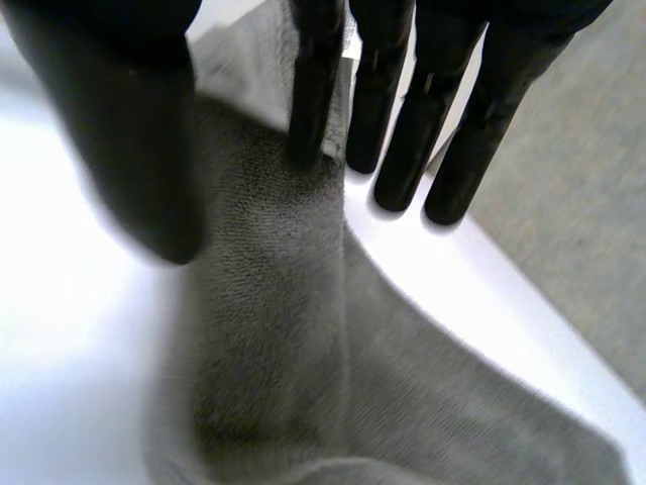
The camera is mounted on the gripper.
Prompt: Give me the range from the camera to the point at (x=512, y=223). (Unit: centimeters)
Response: about 72.2 centimeters

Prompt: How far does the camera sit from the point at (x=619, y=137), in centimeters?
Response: about 60.5 centimeters

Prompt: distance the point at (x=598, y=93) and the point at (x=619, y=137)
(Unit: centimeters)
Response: about 9.1 centimeters

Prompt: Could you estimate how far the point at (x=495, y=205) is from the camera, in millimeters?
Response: about 758 millimeters

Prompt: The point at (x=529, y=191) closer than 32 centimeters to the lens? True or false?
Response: false

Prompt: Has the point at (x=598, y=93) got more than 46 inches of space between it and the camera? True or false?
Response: false

